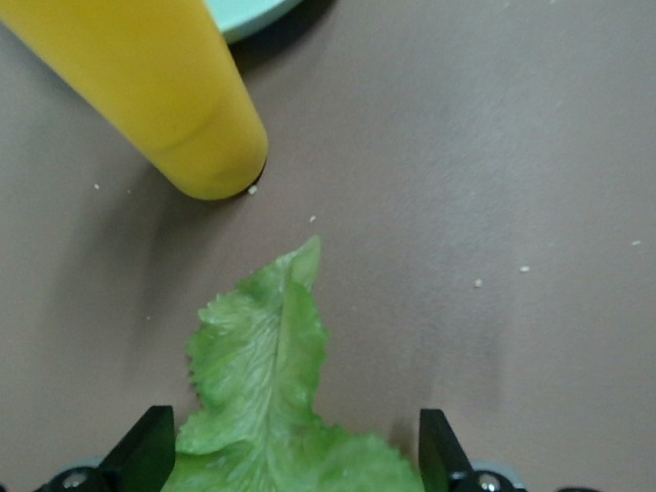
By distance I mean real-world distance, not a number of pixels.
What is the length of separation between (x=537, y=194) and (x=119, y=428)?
196 millimetres

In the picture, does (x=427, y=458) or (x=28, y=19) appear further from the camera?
(x=427, y=458)

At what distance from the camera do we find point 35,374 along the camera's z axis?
18.4 centimetres

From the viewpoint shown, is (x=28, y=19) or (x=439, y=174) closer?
(x=28, y=19)

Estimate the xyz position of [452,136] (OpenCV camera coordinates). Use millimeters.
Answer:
(55, -48, 199)

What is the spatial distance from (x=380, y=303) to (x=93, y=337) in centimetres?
12.0

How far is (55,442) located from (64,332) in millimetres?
43

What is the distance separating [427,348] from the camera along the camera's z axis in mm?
176

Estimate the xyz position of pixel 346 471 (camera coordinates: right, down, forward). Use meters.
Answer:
(0.006, 0.074, 0.145)

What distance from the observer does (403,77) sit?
20.9 cm

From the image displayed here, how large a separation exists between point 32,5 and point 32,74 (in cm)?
16.4

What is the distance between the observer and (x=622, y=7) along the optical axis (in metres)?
0.211

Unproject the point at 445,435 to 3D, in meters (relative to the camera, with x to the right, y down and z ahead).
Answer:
(0.034, 0.054, 0.127)

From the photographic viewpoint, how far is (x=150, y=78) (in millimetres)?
120

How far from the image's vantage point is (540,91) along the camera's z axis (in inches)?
7.97

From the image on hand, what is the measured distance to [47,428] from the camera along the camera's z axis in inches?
6.99

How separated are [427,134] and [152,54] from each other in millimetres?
123

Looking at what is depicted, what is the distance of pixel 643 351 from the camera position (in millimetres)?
170

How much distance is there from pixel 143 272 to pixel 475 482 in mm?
151

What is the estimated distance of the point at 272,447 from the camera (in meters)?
0.147

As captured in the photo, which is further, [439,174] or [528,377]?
[439,174]

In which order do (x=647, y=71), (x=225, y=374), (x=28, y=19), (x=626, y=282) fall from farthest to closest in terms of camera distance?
(x=647, y=71)
(x=626, y=282)
(x=225, y=374)
(x=28, y=19)

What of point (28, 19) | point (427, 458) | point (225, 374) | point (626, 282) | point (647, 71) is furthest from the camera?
point (647, 71)
